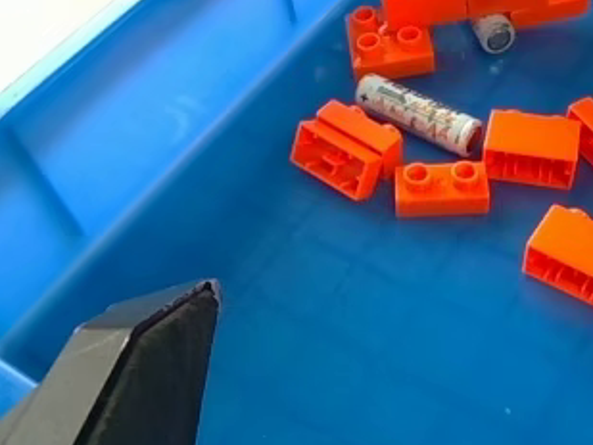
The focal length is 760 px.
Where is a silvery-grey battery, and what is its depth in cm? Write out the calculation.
Position in the image: (446, 127)
Opposite edges: (356, 87), (479, 142)
Size in pixels = √((479 − 356)² + (142 − 87)²) = 135 px
Real size ≈ 4.7 cm
Distance from the camera = focal length × real size ÷ size in pixels = 760 × 4.7 ÷ 135 = 26.5 cm
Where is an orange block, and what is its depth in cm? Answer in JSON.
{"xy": [578, 256], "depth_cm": 21.3}
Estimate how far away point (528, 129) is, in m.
0.24
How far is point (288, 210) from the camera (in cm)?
24.4
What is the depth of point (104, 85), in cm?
21.6
